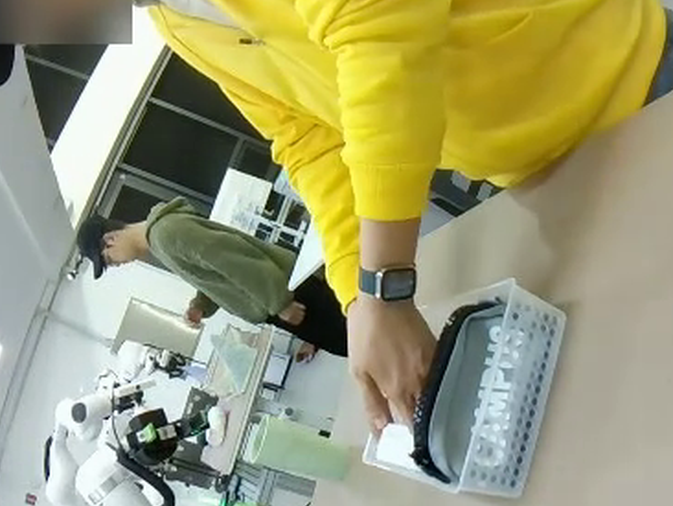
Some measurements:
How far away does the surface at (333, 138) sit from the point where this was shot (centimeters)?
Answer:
93.2
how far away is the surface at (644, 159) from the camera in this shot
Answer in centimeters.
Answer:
61.5
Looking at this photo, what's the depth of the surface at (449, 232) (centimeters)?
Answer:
108.4
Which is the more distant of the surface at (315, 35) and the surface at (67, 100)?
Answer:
surface at (67, 100)
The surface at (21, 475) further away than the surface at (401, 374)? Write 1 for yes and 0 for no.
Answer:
1
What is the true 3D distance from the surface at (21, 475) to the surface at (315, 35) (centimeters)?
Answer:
512.9
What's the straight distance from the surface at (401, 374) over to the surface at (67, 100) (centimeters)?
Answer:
443.0
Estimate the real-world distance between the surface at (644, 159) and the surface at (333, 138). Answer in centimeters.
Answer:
44.8
